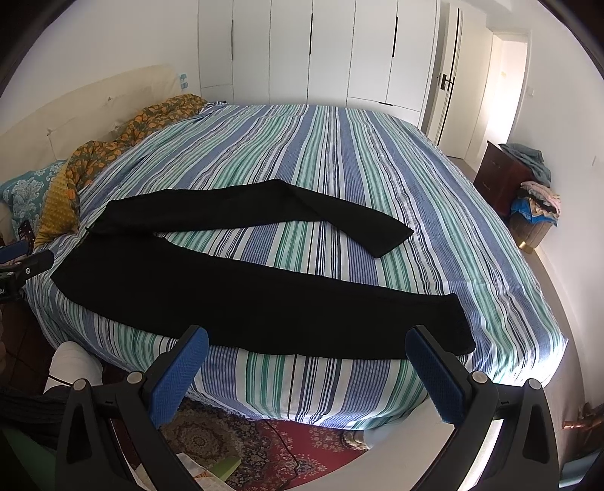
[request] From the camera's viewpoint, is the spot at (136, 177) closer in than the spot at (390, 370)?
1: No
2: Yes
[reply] 1
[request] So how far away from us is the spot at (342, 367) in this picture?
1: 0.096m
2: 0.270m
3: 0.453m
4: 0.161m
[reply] 2
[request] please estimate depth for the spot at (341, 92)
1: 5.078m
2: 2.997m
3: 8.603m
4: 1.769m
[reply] 4
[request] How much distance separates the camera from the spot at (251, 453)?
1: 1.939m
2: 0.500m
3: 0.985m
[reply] 2
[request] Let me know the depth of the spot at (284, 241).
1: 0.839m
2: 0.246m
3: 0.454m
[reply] 3
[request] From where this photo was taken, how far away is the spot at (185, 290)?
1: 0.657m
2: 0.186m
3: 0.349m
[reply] 3
